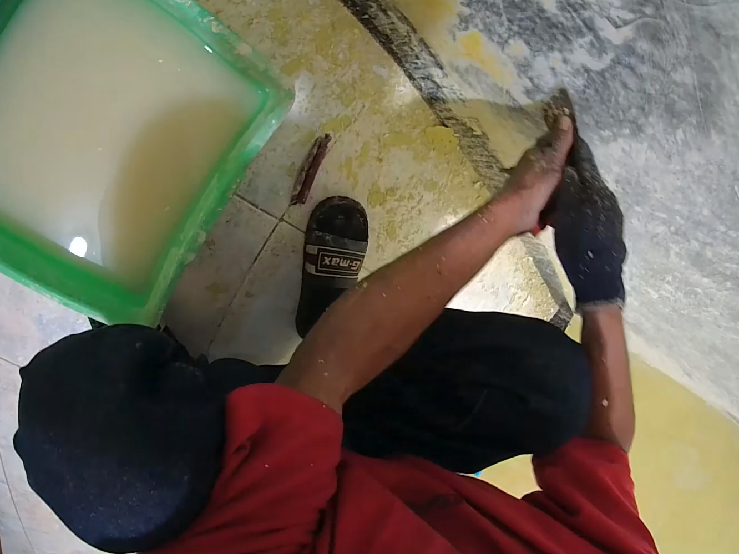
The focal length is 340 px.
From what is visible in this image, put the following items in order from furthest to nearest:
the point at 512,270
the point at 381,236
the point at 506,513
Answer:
the point at 512,270
the point at 381,236
the point at 506,513

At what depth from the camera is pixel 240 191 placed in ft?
1.42

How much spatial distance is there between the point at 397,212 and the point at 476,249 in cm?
33.1

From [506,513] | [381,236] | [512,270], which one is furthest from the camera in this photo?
[512,270]

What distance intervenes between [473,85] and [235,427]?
46.1 cm

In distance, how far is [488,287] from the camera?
35.34 inches

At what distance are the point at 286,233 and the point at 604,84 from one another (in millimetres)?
453

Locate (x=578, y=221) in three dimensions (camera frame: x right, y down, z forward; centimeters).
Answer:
(17.9, -5.0, 25.1)

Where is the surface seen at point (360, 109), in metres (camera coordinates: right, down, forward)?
(-0.020, -0.250, 0.465)

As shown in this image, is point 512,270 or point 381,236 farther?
point 512,270

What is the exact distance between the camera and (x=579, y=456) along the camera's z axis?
243 millimetres

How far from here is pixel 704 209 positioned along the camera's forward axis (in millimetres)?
233

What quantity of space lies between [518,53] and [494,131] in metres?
0.20

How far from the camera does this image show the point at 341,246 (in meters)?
0.50

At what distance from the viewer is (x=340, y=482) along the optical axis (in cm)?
19.6

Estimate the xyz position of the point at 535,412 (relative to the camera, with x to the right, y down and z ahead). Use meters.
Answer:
(0.129, 0.108, 0.232)

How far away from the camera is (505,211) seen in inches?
11.34

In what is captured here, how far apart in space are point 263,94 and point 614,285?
1.290 ft

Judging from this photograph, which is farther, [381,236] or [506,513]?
[381,236]

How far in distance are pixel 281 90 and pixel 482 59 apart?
23.2 cm

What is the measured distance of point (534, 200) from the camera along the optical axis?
0.29 meters

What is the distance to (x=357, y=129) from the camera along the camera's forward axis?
0.48m
